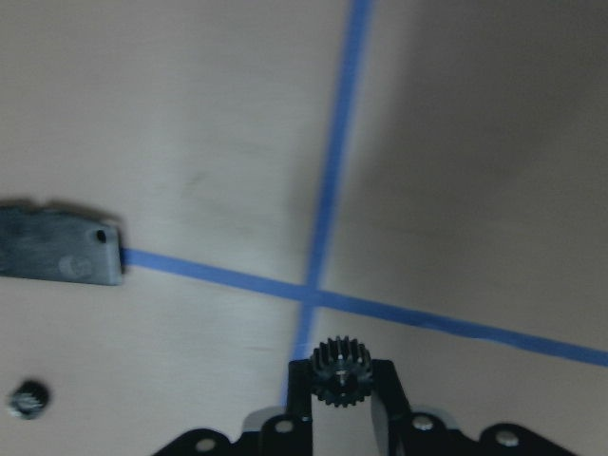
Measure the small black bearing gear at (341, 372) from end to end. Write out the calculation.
Real size ≈ 2.3 cm
Opposite edges: (339, 337), (343, 405)
Size in pixels = sqrt((343 - 339)^2 + (405 - 337)^2) = 68 px
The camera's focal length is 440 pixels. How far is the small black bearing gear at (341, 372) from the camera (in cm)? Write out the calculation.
Distance = focal length * real size / size in pixels = 440 * 2.3 / 68 = 14.9 cm
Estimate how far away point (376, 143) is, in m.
0.223
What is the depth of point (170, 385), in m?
0.273
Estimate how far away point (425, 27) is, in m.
0.205
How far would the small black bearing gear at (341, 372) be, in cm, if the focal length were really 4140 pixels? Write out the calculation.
Distance = focal length * real size / size in pixels = 4140 * 2.3 / 68 = 140.0 cm
